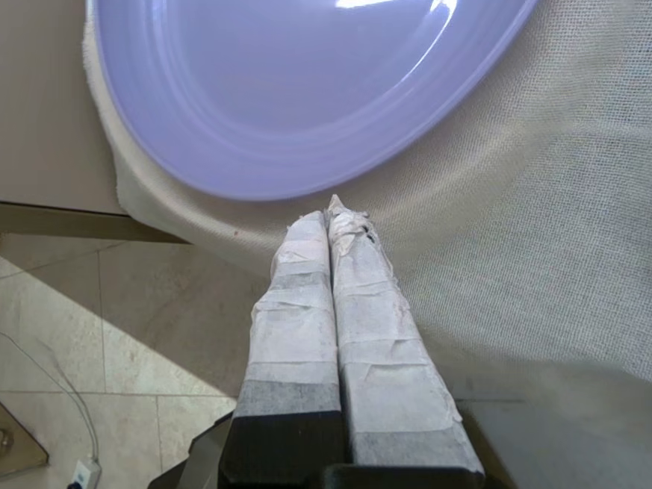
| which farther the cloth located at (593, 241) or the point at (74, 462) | the point at (74, 462) |
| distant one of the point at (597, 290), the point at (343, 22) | the point at (343, 22) |
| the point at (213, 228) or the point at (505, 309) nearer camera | the point at (505, 309) |
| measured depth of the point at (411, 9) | 0.164 m |
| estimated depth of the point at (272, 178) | 0.181 m |
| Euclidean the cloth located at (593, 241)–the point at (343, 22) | 0.113 m |
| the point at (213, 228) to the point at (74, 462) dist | 1.176 m |
